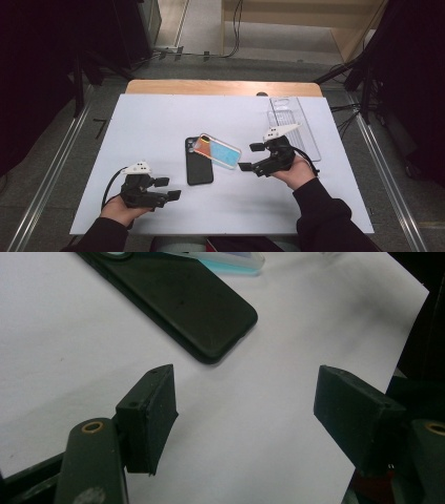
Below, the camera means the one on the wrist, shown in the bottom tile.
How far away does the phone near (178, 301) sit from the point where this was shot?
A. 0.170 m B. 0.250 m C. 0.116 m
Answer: A
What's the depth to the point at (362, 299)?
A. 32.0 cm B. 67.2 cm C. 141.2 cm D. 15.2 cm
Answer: A
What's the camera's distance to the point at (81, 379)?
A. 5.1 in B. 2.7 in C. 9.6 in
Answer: A
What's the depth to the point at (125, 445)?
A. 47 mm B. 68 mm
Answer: B
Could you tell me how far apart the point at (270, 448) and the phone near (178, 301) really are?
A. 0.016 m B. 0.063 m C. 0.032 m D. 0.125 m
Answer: D
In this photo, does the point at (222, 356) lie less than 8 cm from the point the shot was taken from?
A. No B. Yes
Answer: A
